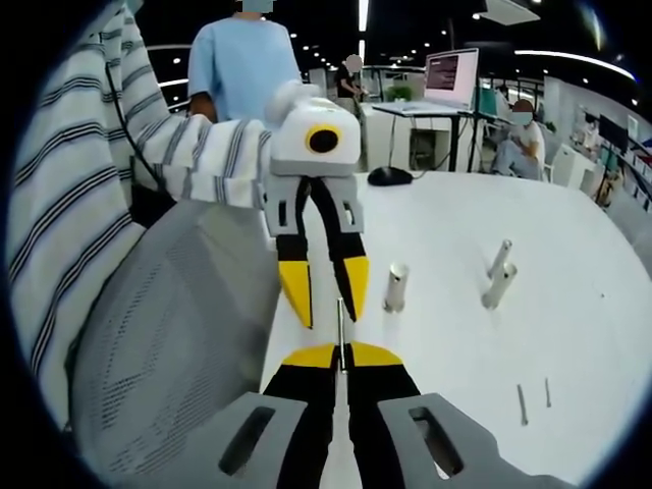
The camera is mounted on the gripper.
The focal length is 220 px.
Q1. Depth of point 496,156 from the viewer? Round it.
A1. 156 centimeters.

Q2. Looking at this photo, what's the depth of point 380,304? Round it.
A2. 25 centimeters.

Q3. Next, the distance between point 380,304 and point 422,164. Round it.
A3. 242 centimeters.

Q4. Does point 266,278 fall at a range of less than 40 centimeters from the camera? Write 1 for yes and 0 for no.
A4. 1

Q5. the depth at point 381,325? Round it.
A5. 23 centimeters.

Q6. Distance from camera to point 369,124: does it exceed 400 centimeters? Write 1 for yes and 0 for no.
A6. 0

